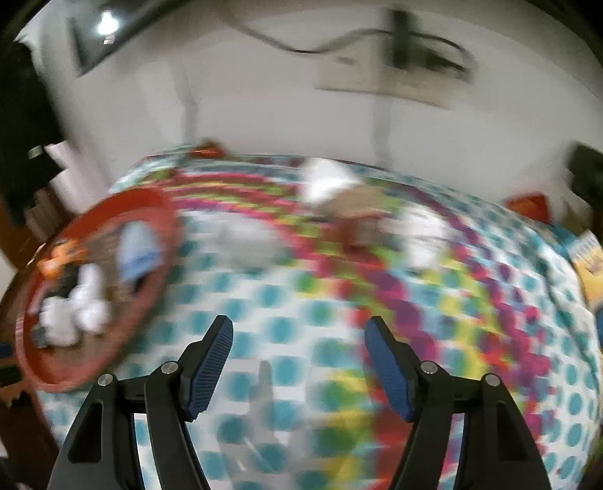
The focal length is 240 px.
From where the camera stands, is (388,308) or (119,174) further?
(119,174)

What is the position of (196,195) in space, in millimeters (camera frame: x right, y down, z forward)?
(-154, -75, 323)

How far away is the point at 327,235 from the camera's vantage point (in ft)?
0.793

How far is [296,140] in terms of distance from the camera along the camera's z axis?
350 millimetres

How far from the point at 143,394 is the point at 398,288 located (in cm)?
19.4

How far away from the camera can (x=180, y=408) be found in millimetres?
53

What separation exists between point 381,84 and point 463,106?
10.8 centimetres

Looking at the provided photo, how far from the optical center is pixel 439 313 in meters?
0.170

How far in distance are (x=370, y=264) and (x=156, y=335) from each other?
0.207 meters

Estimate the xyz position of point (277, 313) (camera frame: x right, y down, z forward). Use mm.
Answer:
(-19, 55, 187)

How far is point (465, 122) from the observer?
0.726 ft

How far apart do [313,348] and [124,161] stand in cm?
78.7

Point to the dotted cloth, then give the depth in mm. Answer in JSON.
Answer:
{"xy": [337, 304], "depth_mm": 188}

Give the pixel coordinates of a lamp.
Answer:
[106, 21]

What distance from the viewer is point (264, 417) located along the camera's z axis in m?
0.130

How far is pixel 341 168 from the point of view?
247 mm

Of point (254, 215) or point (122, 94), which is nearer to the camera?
point (254, 215)

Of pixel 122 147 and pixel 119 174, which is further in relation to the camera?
pixel 119 174

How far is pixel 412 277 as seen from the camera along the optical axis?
0.198 metres
